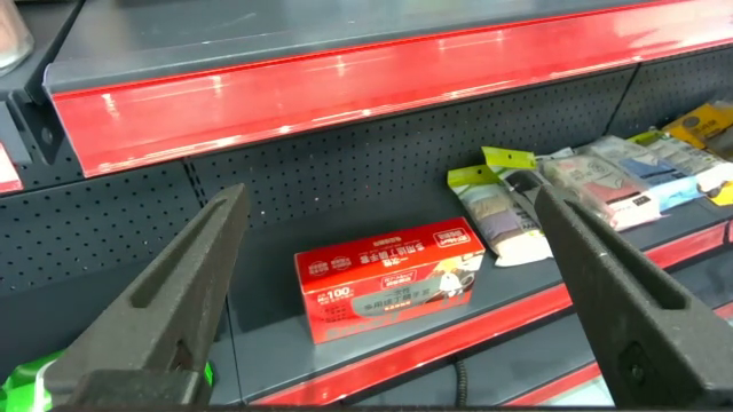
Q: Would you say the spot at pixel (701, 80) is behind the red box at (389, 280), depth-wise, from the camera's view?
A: Yes.
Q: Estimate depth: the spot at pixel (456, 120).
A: Around 70 centimetres.
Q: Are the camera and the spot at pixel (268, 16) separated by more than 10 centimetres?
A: Yes.
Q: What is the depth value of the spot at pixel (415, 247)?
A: Close to 48 centimetres.
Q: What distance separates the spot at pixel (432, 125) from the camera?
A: 69 centimetres, roughly.
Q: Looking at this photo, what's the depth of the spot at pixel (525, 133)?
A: Roughly 77 centimetres from the viewpoint.
